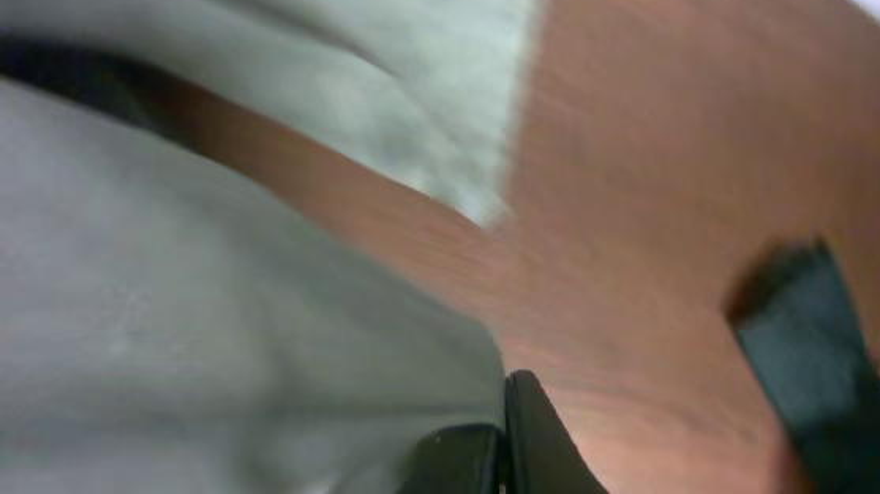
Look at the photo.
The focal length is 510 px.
How far should the hand move laterally to line up with the dark teal garment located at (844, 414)? (in cm) Round it. -> The side offset from the fingertips to the dark teal garment works out to 25cm right.
How much up or down, in gripper terms, separates the jaws' aim from the dark teal garment? (in cm) Round it. -> The end-effector-frame vertical offset from the gripper line to the dark teal garment comes out to 23cm down.
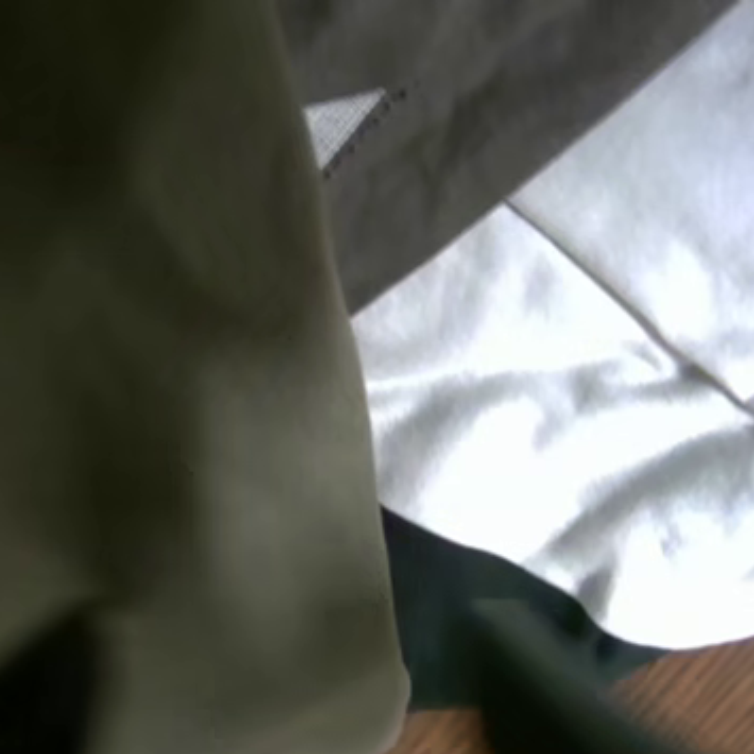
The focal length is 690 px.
How far should the hand move laterally to line up with the fabric located at (665, 360)? (in cm) Round it. -> The side offset from the fingertips to the fabric located at (665, 360) works out to 7cm right.
